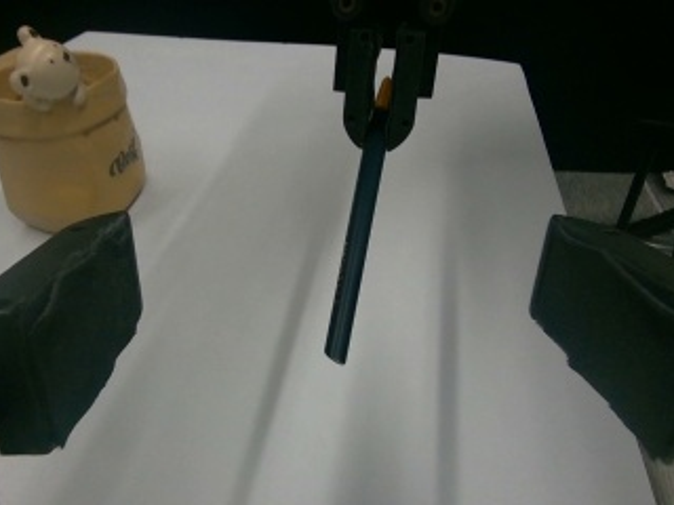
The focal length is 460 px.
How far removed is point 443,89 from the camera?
434mm

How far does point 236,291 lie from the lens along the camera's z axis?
0.749ft

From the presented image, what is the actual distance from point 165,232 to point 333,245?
9.8cm

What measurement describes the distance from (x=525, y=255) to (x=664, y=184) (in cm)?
149.5

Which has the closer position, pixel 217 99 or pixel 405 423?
pixel 405 423

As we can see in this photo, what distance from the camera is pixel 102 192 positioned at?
0.803 feet

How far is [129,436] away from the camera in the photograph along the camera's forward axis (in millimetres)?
168

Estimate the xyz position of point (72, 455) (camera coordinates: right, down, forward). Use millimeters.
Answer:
(-98, 75, 161)

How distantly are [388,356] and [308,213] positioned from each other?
11.1 cm

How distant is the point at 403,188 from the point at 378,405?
0.162 meters

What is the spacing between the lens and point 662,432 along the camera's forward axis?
2.76 inches

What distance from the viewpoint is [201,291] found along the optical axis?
226 mm

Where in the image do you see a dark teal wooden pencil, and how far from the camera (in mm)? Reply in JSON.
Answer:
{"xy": [361, 230], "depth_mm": 145}

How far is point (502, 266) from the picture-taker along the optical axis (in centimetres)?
25.2

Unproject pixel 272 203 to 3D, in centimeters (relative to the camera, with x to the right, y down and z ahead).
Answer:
(-4.1, -3.1, 28.7)

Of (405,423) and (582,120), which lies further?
(582,120)

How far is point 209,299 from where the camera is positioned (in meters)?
0.223

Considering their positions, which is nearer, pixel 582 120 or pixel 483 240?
pixel 483 240
